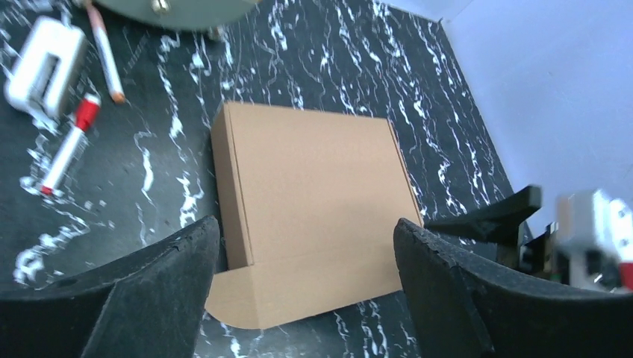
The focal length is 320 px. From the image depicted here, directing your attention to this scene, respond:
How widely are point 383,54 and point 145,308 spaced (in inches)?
27.02

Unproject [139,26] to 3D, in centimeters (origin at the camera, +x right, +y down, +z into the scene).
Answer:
(-21.9, -19.9, 40.8)

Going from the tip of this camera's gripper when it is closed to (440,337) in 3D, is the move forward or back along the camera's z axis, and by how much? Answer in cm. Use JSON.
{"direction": "back", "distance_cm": 5.3}

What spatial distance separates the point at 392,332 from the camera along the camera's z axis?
0.433 m

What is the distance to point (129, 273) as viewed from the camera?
0.262ft

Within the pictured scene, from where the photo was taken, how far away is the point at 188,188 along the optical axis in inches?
14.34

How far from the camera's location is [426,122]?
2.162ft

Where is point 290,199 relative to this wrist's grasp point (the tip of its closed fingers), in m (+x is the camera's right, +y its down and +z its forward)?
(-0.020, 0.001, 0.205)

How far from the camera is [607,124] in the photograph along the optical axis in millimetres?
627

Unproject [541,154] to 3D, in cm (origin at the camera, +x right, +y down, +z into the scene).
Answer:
(52.2, -6.2, 72.2)

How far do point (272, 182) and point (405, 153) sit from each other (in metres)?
0.324

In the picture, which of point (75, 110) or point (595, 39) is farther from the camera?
point (595, 39)

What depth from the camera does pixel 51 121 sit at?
1.045ft

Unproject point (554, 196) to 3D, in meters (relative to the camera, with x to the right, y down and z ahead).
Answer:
(0.537, 0.032, 0.703)

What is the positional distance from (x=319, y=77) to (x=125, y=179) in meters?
0.344

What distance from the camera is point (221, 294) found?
0.965 ft

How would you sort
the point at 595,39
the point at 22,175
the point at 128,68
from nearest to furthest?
1. the point at 22,175
2. the point at 128,68
3. the point at 595,39

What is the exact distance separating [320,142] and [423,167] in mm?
277

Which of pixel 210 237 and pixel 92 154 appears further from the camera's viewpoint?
pixel 92 154

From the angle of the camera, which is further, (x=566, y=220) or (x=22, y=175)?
(x=22, y=175)

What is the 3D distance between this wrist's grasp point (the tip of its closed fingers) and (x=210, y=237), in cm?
4.3

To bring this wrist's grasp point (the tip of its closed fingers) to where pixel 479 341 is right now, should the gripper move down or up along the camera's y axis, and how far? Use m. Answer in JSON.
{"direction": "down", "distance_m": 0.019}

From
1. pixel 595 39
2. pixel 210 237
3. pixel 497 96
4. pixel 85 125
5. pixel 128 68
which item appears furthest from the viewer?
pixel 497 96

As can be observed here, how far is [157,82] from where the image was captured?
0.392 m

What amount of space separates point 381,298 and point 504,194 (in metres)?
0.451

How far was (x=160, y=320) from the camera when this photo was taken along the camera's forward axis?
0.090m

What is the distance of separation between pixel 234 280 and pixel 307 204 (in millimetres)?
114
